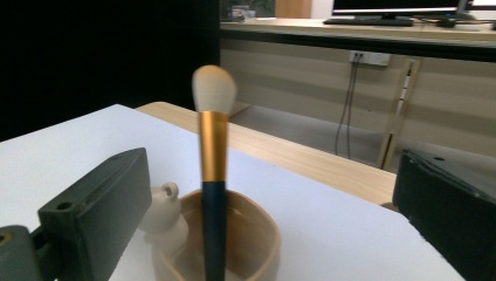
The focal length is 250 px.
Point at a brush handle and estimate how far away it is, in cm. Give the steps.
Position in the image: (214, 196)
Opposite edges: (204, 231), (225, 231)
Span in the image = 225 - 204 = 21 px
True span ~ 1.2 cm
Depth = focal length * true span / span in the image = 250 * 1.2 / 21 = 14.3 cm
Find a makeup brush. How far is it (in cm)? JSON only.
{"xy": [214, 86], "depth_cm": 16.5}
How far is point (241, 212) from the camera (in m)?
0.170
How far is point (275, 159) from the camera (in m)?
0.376
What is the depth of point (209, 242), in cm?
15.0
